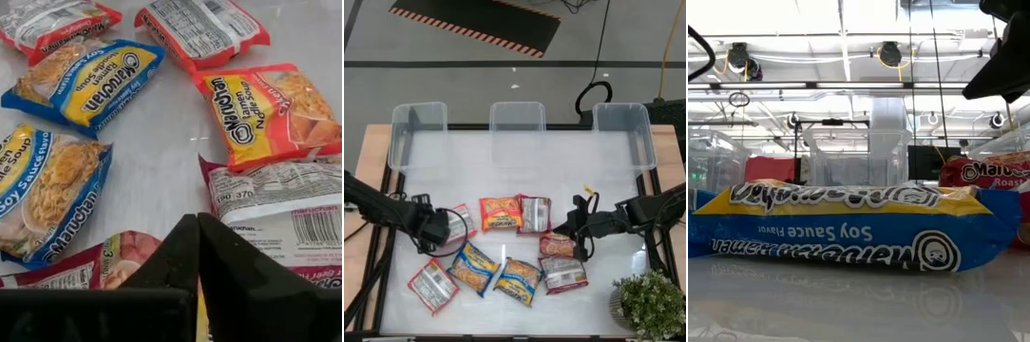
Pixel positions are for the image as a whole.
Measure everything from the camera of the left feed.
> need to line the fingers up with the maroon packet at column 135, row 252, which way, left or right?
left
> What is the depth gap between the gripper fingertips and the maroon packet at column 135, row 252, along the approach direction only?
approx. 5.7 cm
